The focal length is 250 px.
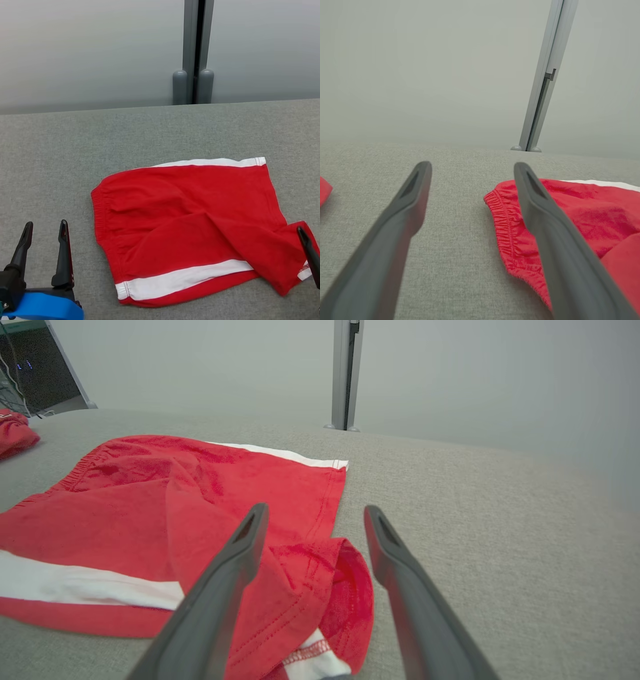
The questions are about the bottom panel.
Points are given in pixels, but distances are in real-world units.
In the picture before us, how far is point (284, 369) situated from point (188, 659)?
697 millimetres

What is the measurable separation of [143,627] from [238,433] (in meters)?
0.291

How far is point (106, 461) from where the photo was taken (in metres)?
0.256

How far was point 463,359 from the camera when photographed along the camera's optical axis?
51.2 cm

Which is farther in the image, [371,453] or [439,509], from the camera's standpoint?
[371,453]

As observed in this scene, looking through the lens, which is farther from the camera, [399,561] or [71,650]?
[71,650]

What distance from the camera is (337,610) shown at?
6.07 inches

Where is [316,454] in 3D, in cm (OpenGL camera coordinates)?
(-0.4, 5.6, -32.2)

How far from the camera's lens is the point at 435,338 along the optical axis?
50.4 centimetres

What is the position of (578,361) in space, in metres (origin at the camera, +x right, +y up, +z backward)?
(0.513, 0.269, -0.449)

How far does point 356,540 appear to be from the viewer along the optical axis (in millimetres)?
208

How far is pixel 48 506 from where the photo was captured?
184 millimetres

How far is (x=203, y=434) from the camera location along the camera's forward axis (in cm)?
37.4

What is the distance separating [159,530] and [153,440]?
163 mm

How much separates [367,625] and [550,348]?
64.2cm

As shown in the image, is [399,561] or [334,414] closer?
[399,561]

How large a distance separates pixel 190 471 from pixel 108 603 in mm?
131

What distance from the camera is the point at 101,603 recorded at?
158 millimetres

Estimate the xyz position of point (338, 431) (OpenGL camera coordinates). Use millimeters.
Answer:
(32, 106, -396)

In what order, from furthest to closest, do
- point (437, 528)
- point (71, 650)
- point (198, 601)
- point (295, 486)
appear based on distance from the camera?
point (295, 486) > point (437, 528) > point (71, 650) > point (198, 601)

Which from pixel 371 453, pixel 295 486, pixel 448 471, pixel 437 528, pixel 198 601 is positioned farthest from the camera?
pixel 371 453

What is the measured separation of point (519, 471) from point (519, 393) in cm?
34.3

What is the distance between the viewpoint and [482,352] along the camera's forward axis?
49.4 centimetres
